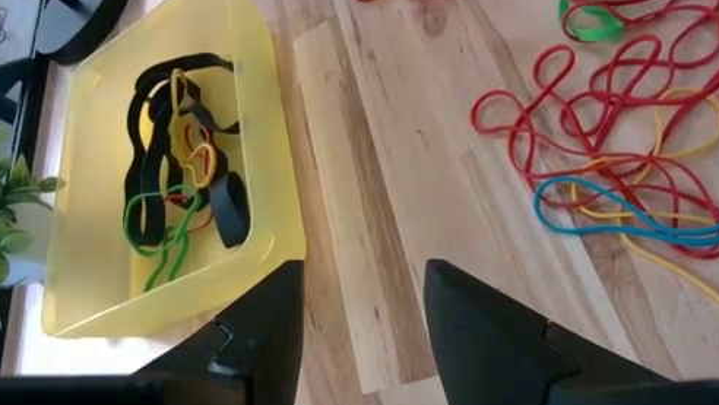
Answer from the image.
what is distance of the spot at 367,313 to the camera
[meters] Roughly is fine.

Approximately 0.27 meters.

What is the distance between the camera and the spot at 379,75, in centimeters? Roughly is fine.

Approximately 33 centimeters.

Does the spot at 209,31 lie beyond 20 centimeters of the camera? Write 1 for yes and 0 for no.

1

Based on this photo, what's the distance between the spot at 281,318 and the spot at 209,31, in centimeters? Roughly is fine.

Approximately 39 centimeters.

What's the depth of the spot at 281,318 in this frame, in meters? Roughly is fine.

Approximately 0.08 meters.

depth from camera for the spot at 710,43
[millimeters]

Approximately 238 millimeters.

